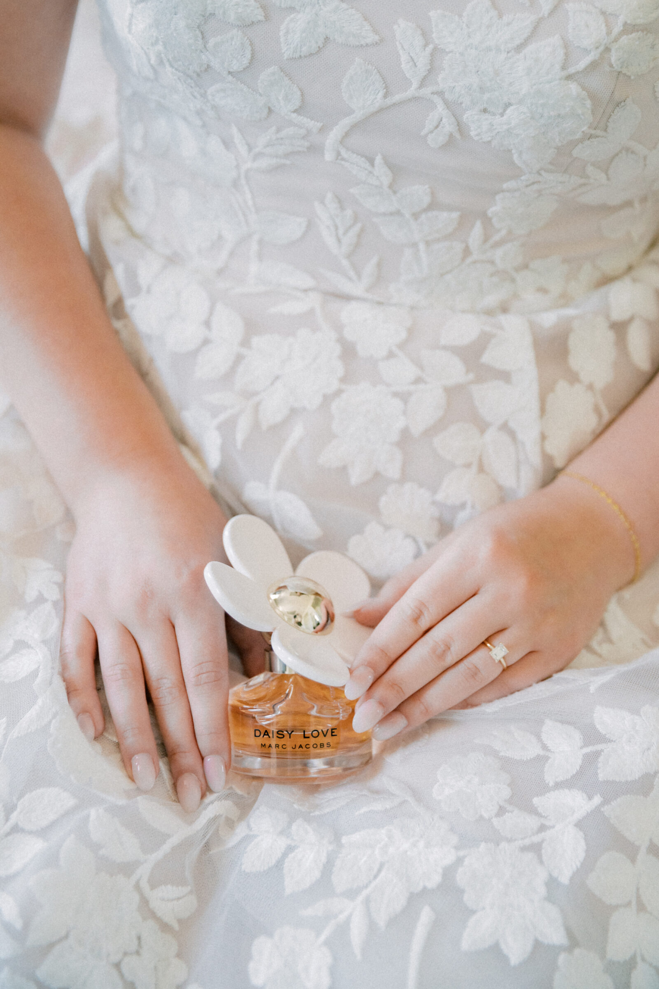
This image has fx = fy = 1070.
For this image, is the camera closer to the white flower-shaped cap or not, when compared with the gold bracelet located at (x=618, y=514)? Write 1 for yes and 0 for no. 1
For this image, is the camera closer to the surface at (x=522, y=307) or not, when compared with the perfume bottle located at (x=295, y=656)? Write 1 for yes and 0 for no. 0
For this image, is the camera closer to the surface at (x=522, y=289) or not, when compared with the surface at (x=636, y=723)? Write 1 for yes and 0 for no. 0
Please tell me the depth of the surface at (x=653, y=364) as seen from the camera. That's 59.8 cm.
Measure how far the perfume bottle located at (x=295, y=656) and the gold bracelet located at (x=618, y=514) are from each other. Estimated: 20.7 cm.
